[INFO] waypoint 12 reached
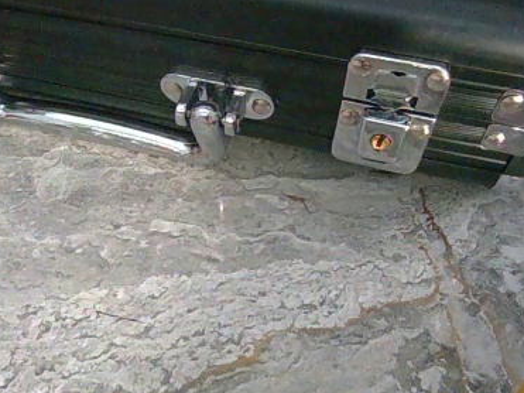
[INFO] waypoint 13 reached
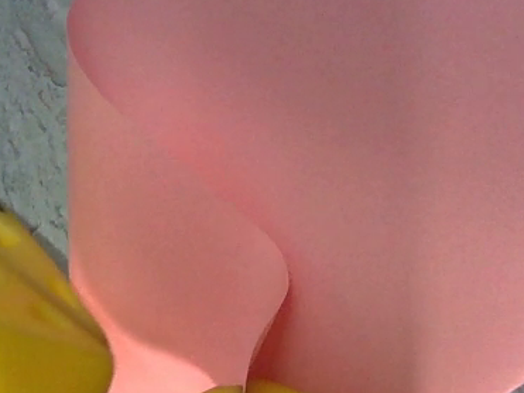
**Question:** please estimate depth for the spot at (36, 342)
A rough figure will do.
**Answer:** The camera is 65 millimeters from the spot at (36, 342).

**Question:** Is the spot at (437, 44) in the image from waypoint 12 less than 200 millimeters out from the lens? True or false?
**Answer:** True

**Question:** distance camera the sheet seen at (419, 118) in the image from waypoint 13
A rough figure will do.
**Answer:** Maybe 83 millimeters.

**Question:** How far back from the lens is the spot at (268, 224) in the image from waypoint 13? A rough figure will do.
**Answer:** Around 93 millimeters.

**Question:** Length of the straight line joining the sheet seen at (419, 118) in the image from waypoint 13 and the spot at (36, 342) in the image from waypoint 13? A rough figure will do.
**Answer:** Looks like 61 millimeters.

